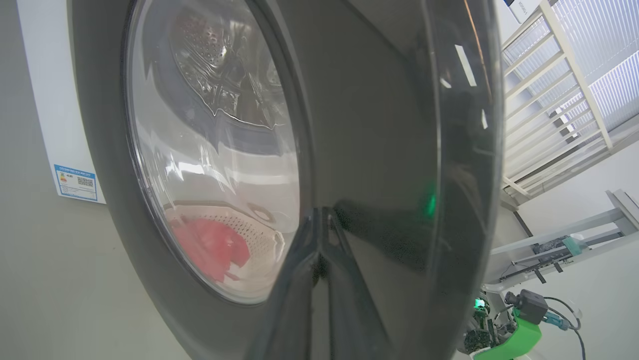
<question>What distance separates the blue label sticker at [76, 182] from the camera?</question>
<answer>Close to 47.8 centimetres.</answer>
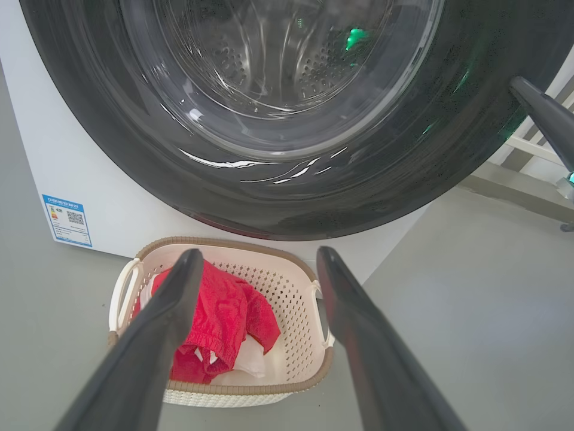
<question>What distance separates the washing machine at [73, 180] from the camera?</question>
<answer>Close to 40.7 centimetres.</answer>
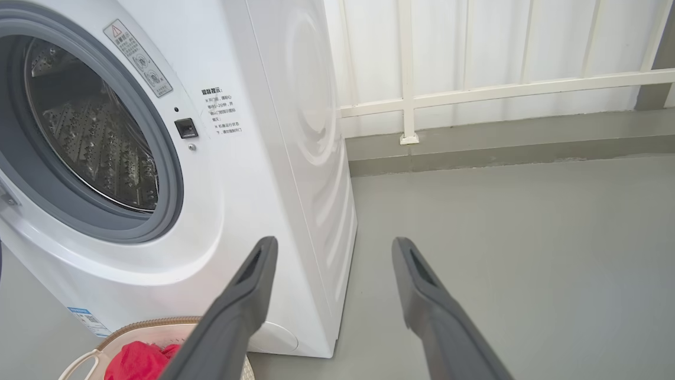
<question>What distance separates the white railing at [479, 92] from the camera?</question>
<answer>Close to 102.2 centimetres.</answer>
